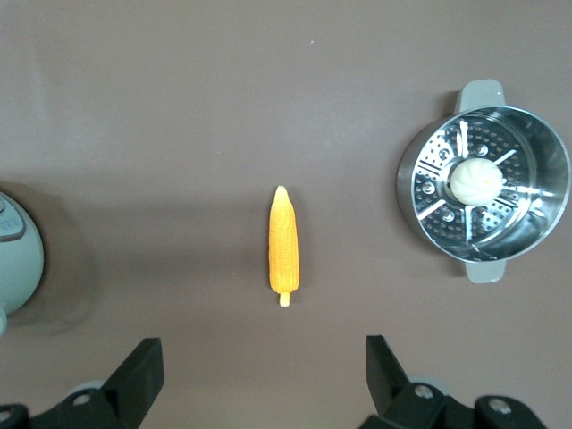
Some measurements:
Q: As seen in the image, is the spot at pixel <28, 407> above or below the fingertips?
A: below
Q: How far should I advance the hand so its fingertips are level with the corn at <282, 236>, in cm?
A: 40.4
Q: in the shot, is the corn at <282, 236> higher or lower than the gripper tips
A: higher
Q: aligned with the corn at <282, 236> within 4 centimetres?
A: yep
